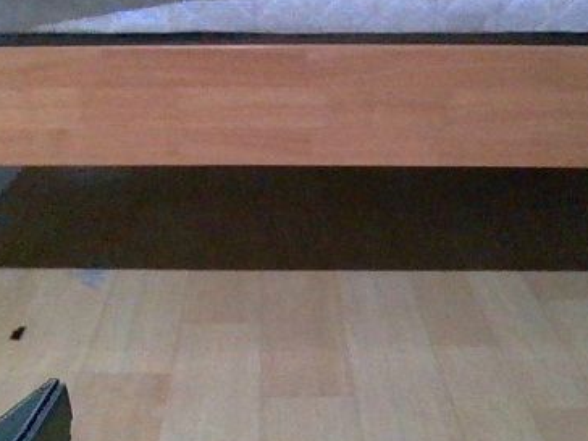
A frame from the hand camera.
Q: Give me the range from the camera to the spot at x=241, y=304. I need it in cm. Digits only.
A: 101.0
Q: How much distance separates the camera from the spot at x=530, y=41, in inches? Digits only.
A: 34.3
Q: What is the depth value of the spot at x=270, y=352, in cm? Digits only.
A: 91.0
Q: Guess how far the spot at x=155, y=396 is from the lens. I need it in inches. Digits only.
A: 32.9
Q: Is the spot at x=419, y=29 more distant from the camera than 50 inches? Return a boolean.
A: False
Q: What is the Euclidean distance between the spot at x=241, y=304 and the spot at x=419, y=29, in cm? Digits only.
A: 47.8
